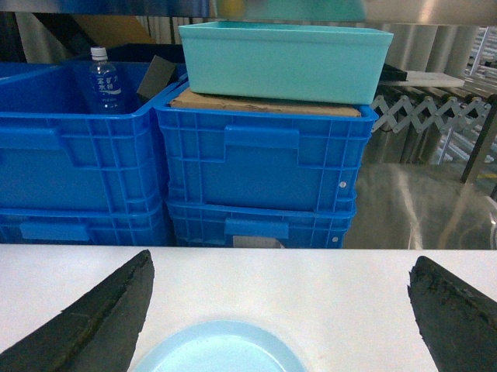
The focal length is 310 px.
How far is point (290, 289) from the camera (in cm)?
43.2
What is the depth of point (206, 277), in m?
0.444
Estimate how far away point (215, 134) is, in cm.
44.7
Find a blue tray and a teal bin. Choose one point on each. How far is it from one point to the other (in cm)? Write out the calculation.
Blue tray: pixel (220, 352), depth ≈ 34.4 cm
Teal bin: pixel (283, 58), depth ≈ 46.6 cm
Difference in the image plane ≈ 39.0 cm
Depth difference = 46.6 - 34.4 = 12.2 cm
Total distance = √(difference in the image plane² + depth difference²) = √(39.0² + 12.2²) = 40.9 cm
